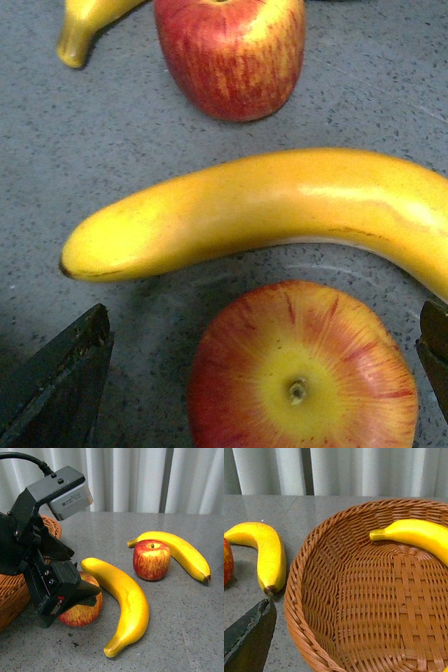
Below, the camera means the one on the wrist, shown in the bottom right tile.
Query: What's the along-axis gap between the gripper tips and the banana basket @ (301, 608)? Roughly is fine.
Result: ~4 inches.
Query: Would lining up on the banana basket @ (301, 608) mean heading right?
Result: Nope.
